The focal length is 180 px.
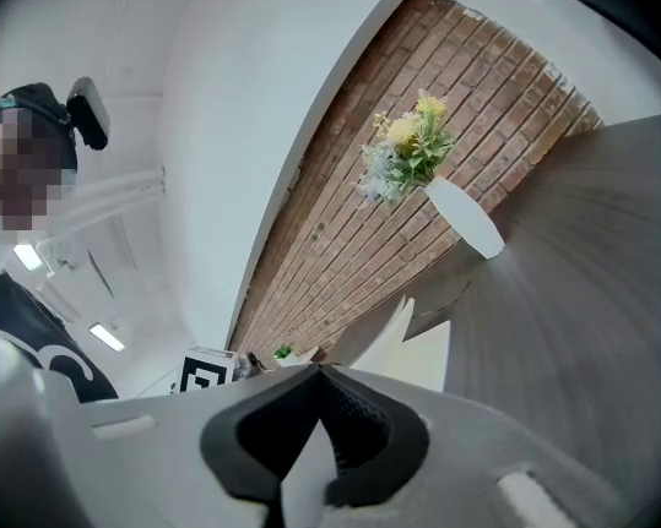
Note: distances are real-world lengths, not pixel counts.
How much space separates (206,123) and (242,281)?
97.9cm

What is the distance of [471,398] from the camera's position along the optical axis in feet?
0.497

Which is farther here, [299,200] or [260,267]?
[260,267]

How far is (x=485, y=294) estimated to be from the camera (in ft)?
0.906

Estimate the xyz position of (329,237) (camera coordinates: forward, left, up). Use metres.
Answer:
(0.839, 0.005, 0.123)

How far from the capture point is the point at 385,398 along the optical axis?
0.060m

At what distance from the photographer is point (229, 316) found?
1519 mm

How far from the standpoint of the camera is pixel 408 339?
38.0 centimetres

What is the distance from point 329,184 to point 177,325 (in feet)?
15.481

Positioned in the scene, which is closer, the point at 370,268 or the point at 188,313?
the point at 370,268

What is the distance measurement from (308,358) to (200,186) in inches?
52.58

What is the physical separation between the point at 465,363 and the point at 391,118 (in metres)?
0.705

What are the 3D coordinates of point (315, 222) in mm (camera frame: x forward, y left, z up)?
(843, 67, 193)

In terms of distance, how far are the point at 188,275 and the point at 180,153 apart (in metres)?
1.316

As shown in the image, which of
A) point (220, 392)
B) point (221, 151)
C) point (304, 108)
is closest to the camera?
point (220, 392)

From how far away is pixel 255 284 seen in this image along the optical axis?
4.290ft

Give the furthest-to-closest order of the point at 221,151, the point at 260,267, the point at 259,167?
the point at 260,267 → the point at 221,151 → the point at 259,167

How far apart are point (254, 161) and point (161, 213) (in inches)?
72.35

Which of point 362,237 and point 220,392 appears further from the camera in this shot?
point 362,237

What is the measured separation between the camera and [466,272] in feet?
1.281

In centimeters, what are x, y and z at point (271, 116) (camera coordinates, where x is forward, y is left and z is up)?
(58.7, 21.4, 56.3)

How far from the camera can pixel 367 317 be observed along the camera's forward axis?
80.6 centimetres

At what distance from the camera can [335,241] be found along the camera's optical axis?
832 mm
